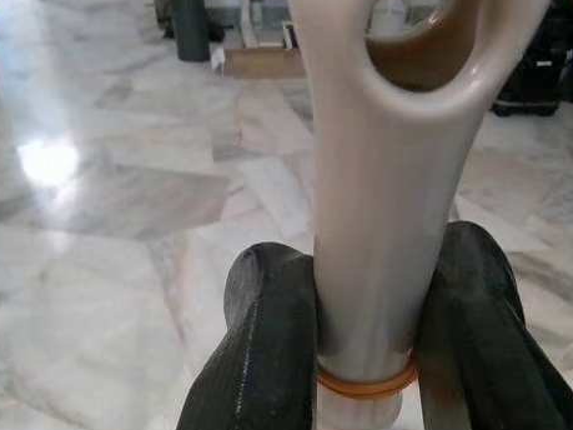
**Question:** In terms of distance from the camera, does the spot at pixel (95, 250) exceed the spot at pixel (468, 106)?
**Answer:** yes

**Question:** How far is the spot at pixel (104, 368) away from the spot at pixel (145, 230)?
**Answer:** roughly 39.8 cm

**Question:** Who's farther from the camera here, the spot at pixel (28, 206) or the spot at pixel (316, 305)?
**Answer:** the spot at pixel (28, 206)

